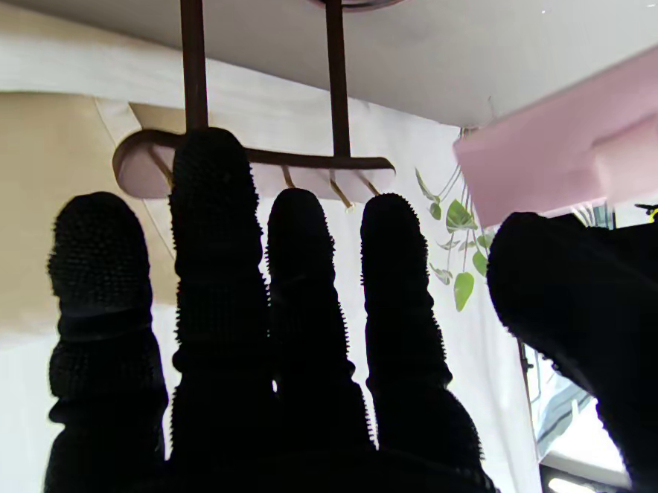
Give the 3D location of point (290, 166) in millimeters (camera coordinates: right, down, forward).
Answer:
(-29, -60, 301)

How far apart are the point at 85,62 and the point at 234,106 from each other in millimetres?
187

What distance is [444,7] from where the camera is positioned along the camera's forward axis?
1.326 feet

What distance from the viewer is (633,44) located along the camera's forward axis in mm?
540

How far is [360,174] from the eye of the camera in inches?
13.75

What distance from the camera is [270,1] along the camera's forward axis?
361 mm

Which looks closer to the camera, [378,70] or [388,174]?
[388,174]

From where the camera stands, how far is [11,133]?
336mm

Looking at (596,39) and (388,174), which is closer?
(388,174)

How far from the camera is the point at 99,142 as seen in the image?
385 millimetres

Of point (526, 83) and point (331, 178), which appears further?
point (526, 83)

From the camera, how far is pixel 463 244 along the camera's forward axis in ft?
3.217

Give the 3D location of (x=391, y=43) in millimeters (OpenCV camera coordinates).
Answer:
(69, -232, 467)

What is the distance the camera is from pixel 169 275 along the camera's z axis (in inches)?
15.37

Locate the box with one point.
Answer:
(610, 160)

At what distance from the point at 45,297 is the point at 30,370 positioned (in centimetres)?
6.2

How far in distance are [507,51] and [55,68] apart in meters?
0.517

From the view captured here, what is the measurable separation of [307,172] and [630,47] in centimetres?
50.6
